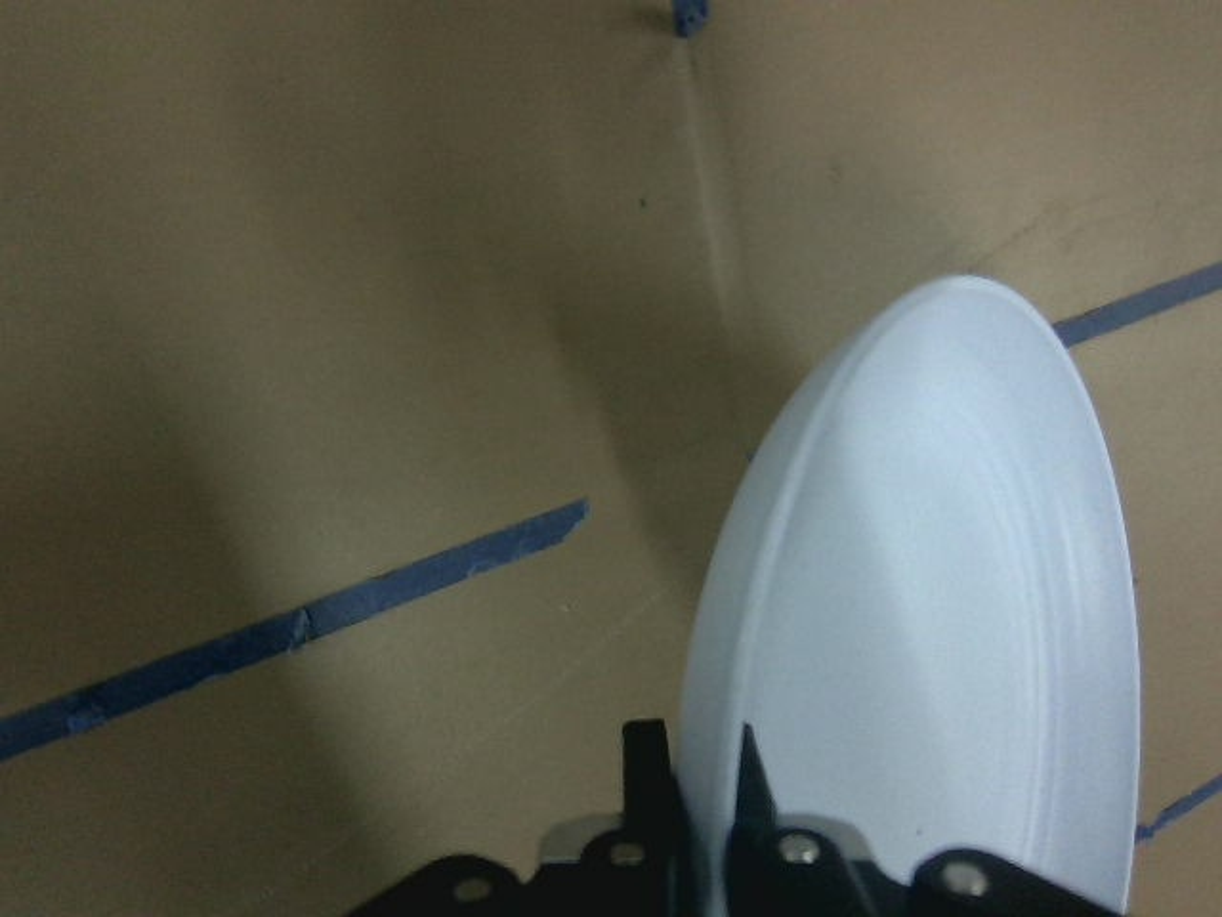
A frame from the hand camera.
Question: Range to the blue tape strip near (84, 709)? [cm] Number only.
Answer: 21

